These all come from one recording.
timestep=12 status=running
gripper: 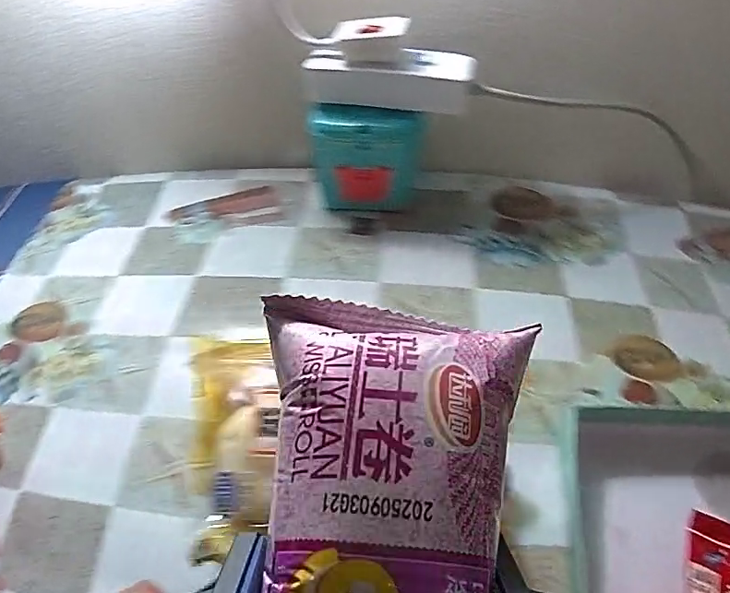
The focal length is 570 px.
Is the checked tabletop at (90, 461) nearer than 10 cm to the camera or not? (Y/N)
N.
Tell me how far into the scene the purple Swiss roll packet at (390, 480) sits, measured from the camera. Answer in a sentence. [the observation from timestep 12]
Seen from the camera, the purple Swiss roll packet at (390, 480) lies at a depth of 9.1 cm.
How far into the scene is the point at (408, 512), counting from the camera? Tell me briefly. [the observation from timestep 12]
The point at (408, 512) sits 8.8 cm from the camera.
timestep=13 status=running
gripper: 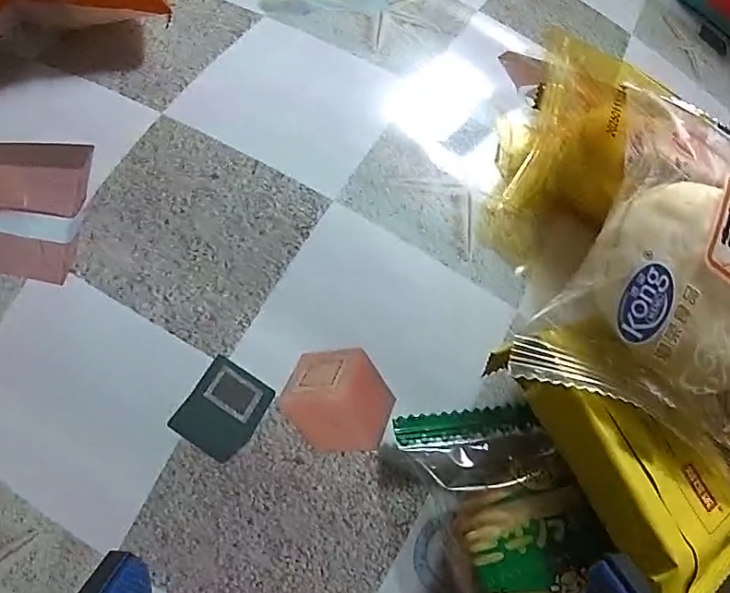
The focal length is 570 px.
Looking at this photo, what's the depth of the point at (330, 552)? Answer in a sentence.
The image puts the point at (330, 552) at a depth of 13.9 cm.
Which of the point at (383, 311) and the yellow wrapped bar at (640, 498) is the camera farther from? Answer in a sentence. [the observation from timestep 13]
Out of the point at (383, 311) and the yellow wrapped bar at (640, 498), the one further from the camera is the point at (383, 311).
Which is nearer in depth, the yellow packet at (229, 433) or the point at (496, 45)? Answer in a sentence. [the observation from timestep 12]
Of the two, the yellow packet at (229, 433) and the point at (496, 45), the one nearest the camera is the yellow packet at (229, 433).
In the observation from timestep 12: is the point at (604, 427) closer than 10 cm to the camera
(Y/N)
N.
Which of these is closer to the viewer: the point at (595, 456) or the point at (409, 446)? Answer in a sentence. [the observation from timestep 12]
Out of the point at (595, 456) and the point at (409, 446), closest to the camera is the point at (409, 446).
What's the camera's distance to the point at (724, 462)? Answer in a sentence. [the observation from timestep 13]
Looking through the camera, the point at (724, 462) is about 12.9 cm away.
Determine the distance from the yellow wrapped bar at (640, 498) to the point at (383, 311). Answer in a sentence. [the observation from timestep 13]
The distance separating the yellow wrapped bar at (640, 498) and the point at (383, 311) is roughly 8.9 cm.
